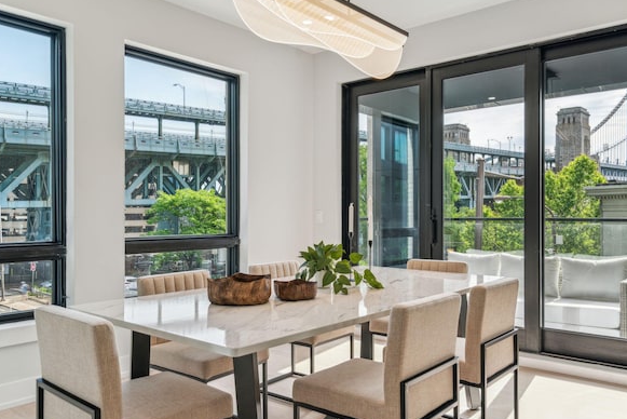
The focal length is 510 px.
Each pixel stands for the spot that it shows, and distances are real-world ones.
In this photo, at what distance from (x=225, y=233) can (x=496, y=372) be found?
2.69m

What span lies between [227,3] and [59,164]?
1.67 m

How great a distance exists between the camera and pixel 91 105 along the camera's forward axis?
11.1 feet

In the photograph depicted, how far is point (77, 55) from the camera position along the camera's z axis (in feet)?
10.8

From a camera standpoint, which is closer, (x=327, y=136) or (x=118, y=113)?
(x=118, y=113)

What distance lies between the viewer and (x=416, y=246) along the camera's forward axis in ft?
14.6

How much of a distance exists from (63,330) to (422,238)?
3230 mm

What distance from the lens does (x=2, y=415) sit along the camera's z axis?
113 inches

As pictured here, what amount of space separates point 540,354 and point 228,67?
331cm

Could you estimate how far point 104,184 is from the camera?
344 cm

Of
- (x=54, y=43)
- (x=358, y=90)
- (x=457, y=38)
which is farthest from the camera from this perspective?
(x=358, y=90)

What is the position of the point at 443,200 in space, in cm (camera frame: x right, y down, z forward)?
(108, -8, 424)

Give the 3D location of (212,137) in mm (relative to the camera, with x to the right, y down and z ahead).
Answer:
(-859, -607, 4332)

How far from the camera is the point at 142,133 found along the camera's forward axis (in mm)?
3857

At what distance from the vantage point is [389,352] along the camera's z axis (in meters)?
1.69

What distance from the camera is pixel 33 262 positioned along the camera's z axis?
10.7 feet

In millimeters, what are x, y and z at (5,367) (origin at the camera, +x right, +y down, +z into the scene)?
(-1816, 934, 3020)

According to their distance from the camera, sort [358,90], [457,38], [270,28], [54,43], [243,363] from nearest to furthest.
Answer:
[243,363]
[270,28]
[54,43]
[457,38]
[358,90]

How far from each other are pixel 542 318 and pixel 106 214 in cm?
317

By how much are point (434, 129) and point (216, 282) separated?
2.75m

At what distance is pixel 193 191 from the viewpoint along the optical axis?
4.18 meters

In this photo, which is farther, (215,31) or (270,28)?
(215,31)
